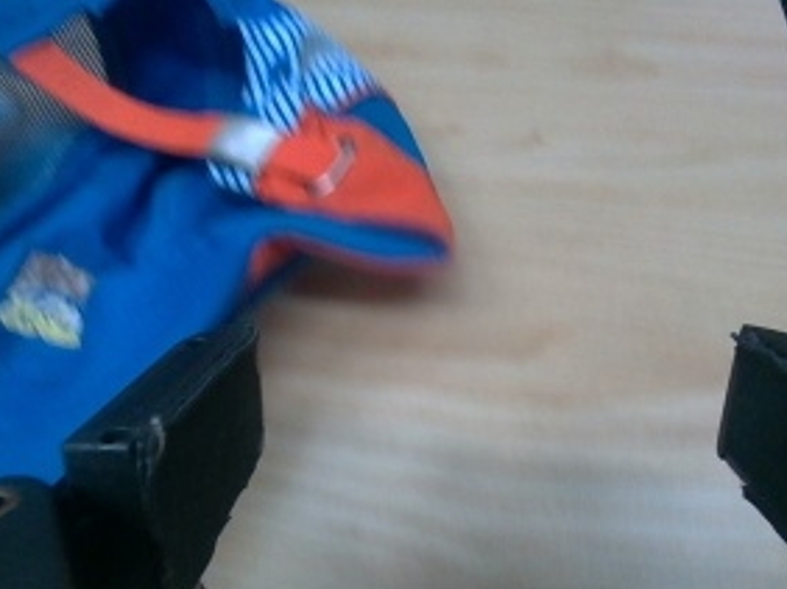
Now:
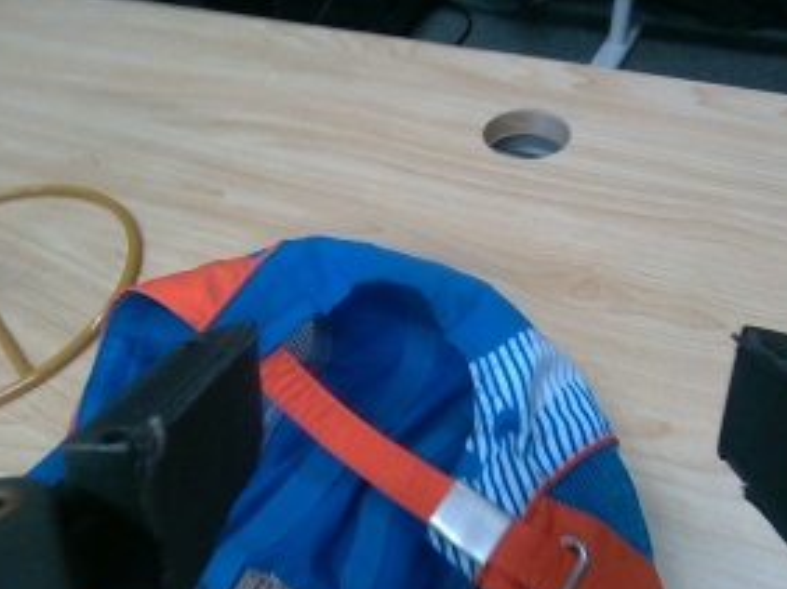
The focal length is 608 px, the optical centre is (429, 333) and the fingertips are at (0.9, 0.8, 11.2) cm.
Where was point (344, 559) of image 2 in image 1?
[139, 235]
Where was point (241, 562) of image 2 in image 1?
[23, 247]
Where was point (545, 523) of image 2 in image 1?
[316, 130]
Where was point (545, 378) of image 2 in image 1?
[317, 47]
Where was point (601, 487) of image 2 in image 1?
[372, 113]
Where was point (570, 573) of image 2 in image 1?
[340, 159]
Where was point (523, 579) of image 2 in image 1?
[298, 171]
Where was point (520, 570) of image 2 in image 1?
[294, 166]
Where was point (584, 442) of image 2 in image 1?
[356, 86]
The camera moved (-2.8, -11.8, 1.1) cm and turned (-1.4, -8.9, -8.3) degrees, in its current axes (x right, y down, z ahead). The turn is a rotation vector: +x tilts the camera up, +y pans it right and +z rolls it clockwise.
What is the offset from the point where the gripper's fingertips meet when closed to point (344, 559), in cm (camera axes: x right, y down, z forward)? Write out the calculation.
Match in image 1: (139, 235)
Lens distortion: small
Without the rotation = (139, 235) rotated by (1.4, 8.9, 8.3) degrees = (263, 194)
Shift in y = 194 - 559 = -365 px
Pixels from centre = 194 - 333 = -139 px
Depth = (focal length × move down - pixels from centre × move ahead) / shift = (608 × (-11.8) - (-139) × 1.1) / (-365) = (-7174.4 - (-152.9)) / (-365) = -7021.5 / (-365) = 19.2 cm
Right of the camera = (x - centre x) × depth / focal length = (344 - 429) × 19.2 / 608 = -2.7 cm
Down from the camera = (y - centre y) × depth / focal length = (559 - 333) × 19.2 / 608 = 7.1 cm
From the fingertips = (right, down, depth) - fingertips = (-2.7, 7.1, 19.2) - (0.9, 0.8, 11.2) = (-3.6, 6.3, 8.0) cm
Between the fingers? no
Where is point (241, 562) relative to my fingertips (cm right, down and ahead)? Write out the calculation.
Match in image 1: (23, 247)
Lens distortion: small
Without the rotation = (23, 247) rotated by (1.4, 8.9, 8.3) degrees = (162, 193)
Shift in y = 193 - 562 = -369 px
Pixels from centre = 193 - 333 = -140 px
Depth = (focal length × move down - pixels from centre × move ahead) / shift = (608 × (-11.8) - (-140) × 1.1) / (-369) = (-7174.4 - (-154)) / (-369) = -7020.4 / (-369) = 19.0 cm
Right of the camera = (x - centre x) × depth / focal length = (241 - 429) × 19.0 / 608 = -5.9 cm
Down from the camera = (y - centre y) × depth / focal length = (562 - 333) × 19.0 / 608 = 7.2 cm
From the fingertips = (right, down, depth) - fingertips = (-5.9, 7.2, 19.0) - (0.9, 0.8, 11.2) = (-6.8, 6.4, 7.8) cm
Between the fingers? no
